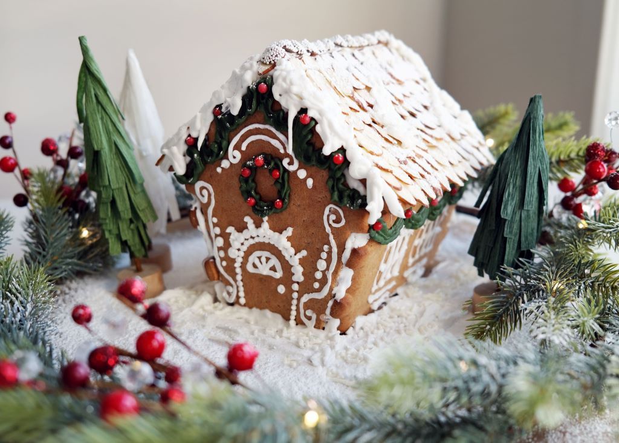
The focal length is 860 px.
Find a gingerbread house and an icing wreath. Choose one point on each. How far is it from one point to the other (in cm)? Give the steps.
Gingerbread house: at (326, 175), depth ≈ 51.8 cm
Icing wreath: at (251, 184), depth ≈ 54.3 cm
Offset in the image plane ≈ 4.7 cm
Depth offset = 54.3 - 51.8 = 2.5 cm
Distance = √(offset in the image plane² + depth offset²) = √(4.7² + 2.5²) = 5.3 cm
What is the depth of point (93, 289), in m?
0.614
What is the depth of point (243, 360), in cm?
40.9
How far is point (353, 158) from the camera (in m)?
0.497
